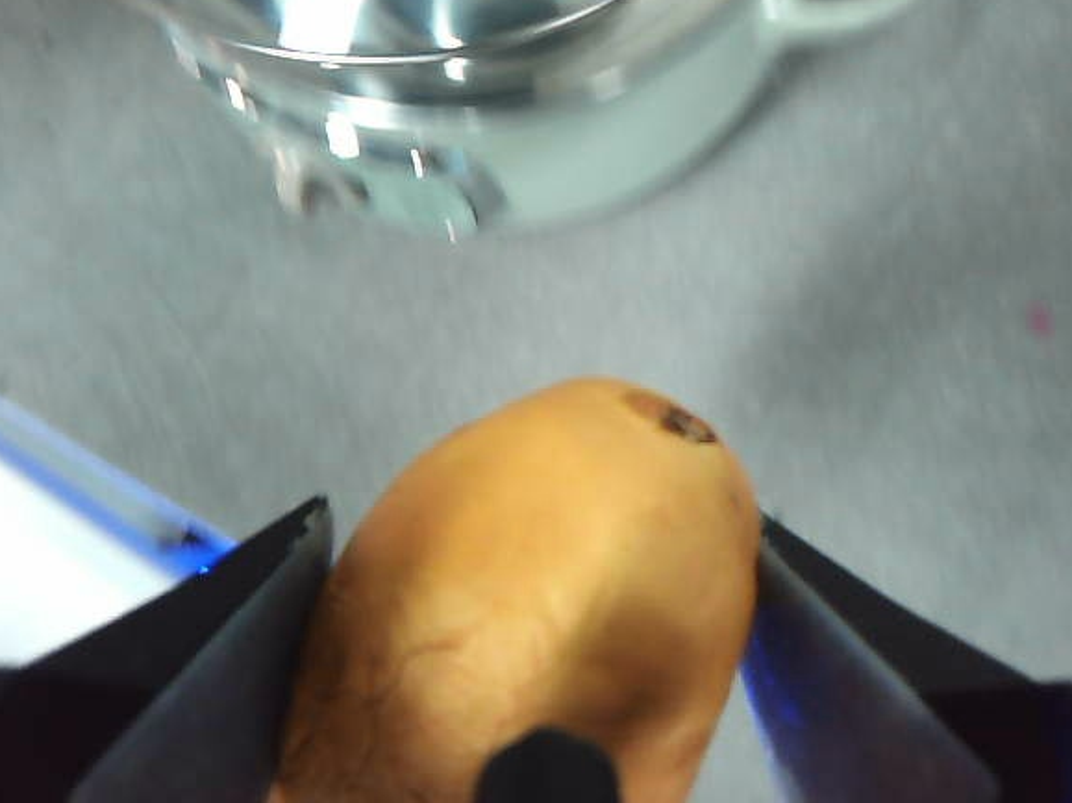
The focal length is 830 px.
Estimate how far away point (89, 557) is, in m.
0.38
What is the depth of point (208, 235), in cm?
38.2
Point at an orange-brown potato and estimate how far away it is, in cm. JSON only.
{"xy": [532, 600], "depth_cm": 9.1}
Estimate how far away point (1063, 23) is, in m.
0.36
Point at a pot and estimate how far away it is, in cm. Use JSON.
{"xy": [580, 137], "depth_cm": 25.8}
